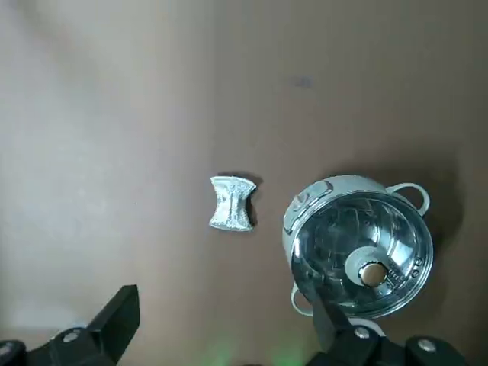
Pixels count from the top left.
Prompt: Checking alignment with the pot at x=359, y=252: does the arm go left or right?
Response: right

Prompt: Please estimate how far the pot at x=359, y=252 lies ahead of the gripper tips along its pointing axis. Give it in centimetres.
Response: 30.2 centimetres

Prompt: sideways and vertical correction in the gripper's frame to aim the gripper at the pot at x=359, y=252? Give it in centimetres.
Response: right 18.8 centimetres and down 8.8 centimetres

